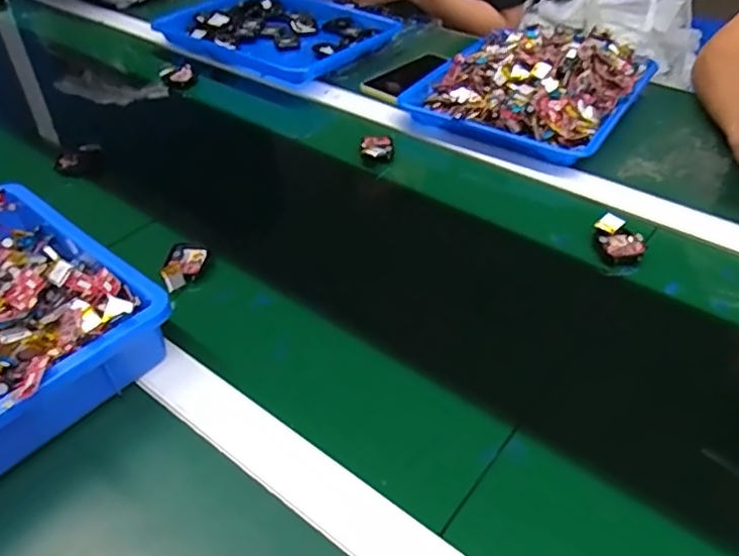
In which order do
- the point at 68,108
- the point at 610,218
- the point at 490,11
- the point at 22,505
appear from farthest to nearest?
the point at 68,108, the point at 490,11, the point at 610,218, the point at 22,505

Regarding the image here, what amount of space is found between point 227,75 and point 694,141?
623 mm

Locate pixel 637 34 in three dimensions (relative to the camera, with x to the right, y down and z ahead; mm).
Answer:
(587, -531, 1301)

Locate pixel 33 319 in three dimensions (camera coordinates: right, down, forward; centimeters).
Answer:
(-24.2, 3.0, 42.3)

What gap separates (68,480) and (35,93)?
1.20 metres

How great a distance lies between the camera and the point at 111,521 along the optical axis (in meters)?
0.37

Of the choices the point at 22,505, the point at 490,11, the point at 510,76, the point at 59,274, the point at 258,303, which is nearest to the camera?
the point at 22,505

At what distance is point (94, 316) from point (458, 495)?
28.1 centimetres

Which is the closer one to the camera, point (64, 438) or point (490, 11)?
point (64, 438)

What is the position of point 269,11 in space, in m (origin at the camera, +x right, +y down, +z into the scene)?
(-0.161, -0.428, 0.955)

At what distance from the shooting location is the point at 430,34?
94.6 cm

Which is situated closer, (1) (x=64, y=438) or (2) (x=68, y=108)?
(1) (x=64, y=438)

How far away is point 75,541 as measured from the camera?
0.36m

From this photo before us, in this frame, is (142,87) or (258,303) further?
(142,87)

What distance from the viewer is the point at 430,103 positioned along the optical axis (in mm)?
733

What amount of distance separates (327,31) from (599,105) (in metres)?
0.42

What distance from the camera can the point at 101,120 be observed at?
3.925 ft

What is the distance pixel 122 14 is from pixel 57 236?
2.418ft

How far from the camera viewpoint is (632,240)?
1.784ft

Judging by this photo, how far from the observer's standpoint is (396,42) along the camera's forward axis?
909mm

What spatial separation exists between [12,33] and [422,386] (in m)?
1.16

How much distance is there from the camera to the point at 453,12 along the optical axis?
3.190ft

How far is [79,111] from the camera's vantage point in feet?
3.95
